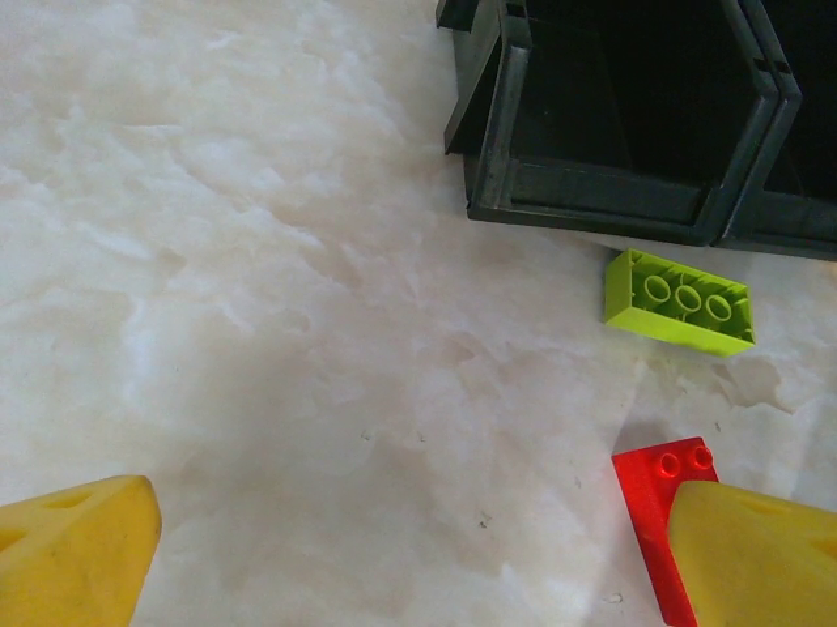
Query: If you covered the right half of this photo with your hand, would most of the black containers @ (x=602, y=131) still be visible?
Result: No
Query: Would pushing the red brick @ (x=654, y=497) toward the gripper mean moving it rightward in the camera's view?
Result: No
Query: In photo terms, if a rope tied to the red brick @ (x=654, y=497) is pulled leftwards, does the red brick @ (x=654, y=497) move toward the centre or away from the centre?
Result: Toward the centre
Query: Would cropping away the right half of this picture keep the green brick @ (x=678, y=302) in view?
Result: No
